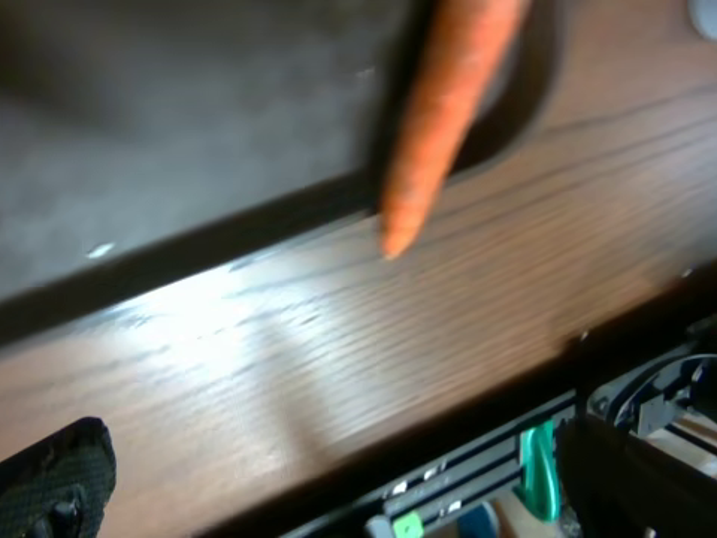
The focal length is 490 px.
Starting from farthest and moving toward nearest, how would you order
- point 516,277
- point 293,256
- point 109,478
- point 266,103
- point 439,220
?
point 516,277 → point 439,220 → point 293,256 → point 266,103 → point 109,478

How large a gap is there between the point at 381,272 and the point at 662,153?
0.165m

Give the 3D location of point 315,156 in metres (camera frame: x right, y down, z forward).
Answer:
(-0.017, -0.043, 0.186)

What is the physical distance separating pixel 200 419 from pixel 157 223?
9.7cm

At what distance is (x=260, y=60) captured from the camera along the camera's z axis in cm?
16.4

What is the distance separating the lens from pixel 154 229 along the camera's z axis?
174 millimetres

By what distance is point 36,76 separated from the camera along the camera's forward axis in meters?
0.142

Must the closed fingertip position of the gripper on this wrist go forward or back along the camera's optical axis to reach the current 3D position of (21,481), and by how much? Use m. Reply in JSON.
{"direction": "back", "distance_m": 0.029}

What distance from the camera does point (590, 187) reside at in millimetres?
252

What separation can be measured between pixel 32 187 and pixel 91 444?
0.351 ft

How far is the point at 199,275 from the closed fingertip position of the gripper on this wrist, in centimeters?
10.2

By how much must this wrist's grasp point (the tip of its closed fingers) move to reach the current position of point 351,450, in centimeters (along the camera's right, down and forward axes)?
(0.2, 6.5, 17.0)

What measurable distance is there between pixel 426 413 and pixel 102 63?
0.227 metres

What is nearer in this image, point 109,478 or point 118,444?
point 109,478

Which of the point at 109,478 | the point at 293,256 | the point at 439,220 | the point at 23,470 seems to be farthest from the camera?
the point at 439,220

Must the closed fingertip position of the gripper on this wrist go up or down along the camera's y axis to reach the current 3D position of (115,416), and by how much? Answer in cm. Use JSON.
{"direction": "down", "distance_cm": 2.9}

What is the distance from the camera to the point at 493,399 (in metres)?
0.293

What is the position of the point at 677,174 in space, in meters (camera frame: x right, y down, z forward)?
(0.174, -0.052, 0.272)

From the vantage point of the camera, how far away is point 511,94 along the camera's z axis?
20.3 centimetres

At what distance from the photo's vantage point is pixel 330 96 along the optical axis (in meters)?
0.179

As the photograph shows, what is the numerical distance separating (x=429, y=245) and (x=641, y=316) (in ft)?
0.573

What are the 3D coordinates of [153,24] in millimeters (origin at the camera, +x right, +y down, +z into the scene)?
(-64, -77, 148)

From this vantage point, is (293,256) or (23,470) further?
(293,256)

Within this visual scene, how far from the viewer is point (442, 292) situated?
0.795 feet

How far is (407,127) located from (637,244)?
0.604 ft

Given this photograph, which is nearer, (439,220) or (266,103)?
(266,103)

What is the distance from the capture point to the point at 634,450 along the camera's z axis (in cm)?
7.7
